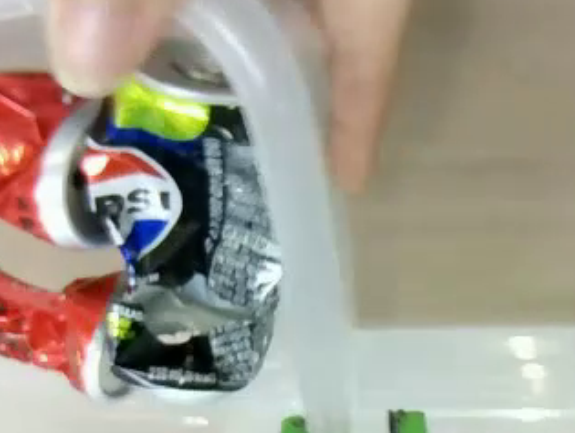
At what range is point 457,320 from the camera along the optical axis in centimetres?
37.0

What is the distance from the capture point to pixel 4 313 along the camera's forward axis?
22.1 cm

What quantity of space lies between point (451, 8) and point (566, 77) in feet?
0.213

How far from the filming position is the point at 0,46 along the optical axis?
0.371 metres

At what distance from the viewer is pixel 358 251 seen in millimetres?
371

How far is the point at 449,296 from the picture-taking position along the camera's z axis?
36.6 cm

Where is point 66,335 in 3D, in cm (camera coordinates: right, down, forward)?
(-7.4, 3.8, 21.1)

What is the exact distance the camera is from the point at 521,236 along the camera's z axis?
339 mm

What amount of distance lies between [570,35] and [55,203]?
241 millimetres

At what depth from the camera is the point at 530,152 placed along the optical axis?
0.319 m

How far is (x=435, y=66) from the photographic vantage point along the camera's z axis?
31.7 cm

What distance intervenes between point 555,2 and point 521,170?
8.8cm

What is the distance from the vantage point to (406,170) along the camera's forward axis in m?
0.343

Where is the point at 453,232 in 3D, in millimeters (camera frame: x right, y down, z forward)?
(89, 8, 350)

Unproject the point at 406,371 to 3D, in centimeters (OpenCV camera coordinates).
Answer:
(6.8, 8.9, 37.2)
